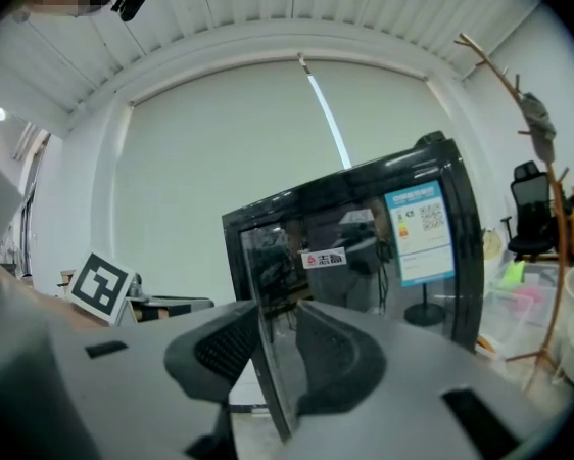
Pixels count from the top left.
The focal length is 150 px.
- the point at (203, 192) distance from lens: 85 cm
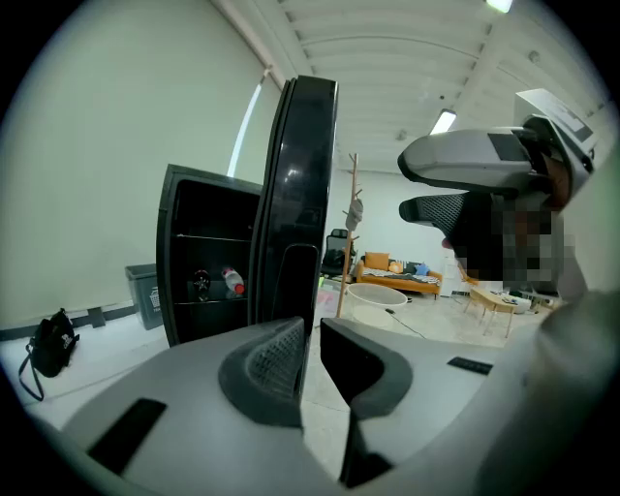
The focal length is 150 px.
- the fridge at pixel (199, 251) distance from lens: 52 cm
